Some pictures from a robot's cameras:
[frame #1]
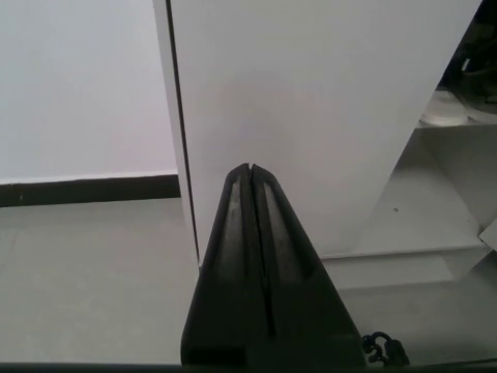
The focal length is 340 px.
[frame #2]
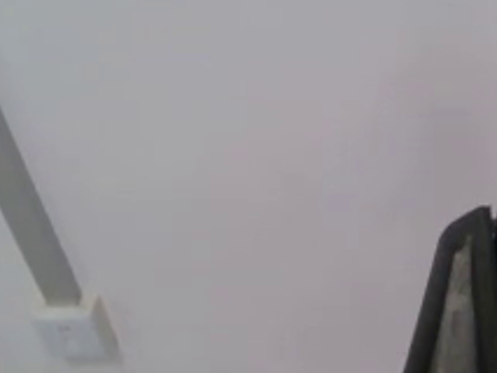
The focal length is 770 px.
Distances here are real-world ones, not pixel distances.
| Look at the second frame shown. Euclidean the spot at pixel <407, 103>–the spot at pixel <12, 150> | 34 cm |
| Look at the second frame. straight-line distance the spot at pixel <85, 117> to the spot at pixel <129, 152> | 5 cm |
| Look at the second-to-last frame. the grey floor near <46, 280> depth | 55 cm |
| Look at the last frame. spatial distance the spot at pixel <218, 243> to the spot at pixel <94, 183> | 12 cm |
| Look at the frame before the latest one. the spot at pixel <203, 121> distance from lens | 28 cm |
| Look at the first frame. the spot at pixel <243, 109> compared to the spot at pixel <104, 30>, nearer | the spot at pixel <243, 109> |
